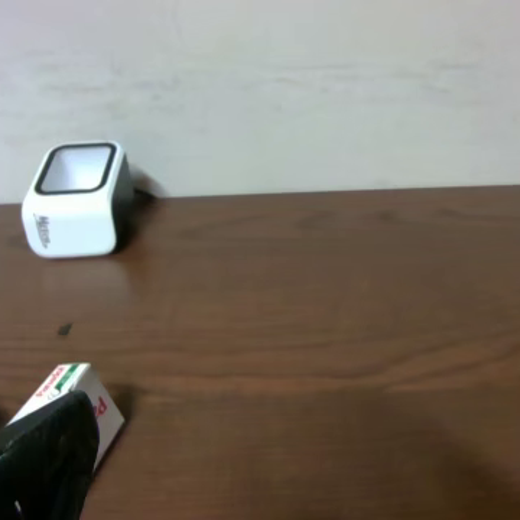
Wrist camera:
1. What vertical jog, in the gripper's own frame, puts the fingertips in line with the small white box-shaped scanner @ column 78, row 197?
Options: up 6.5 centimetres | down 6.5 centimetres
down 6.5 centimetres
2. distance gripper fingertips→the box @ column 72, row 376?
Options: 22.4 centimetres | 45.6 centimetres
22.4 centimetres
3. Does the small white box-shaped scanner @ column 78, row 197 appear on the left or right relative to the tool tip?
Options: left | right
left
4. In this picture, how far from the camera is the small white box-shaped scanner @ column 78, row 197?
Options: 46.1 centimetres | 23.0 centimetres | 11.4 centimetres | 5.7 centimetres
46.1 centimetres
